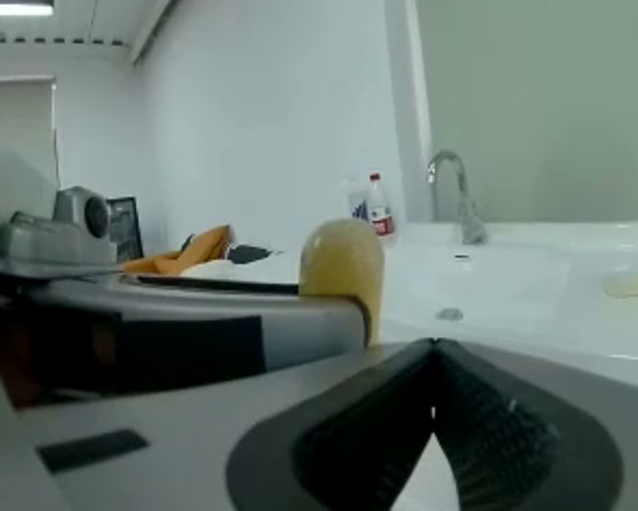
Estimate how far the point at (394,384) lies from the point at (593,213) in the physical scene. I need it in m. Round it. They're about 0.97 meters apart.
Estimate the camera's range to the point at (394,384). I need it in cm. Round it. Its depth is about 9 centimeters.
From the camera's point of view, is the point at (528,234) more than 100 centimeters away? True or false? False
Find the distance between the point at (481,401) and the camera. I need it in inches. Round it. Approximately 3 inches.
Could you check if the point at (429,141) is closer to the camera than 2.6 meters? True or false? True
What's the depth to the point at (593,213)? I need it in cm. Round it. 70 centimeters.
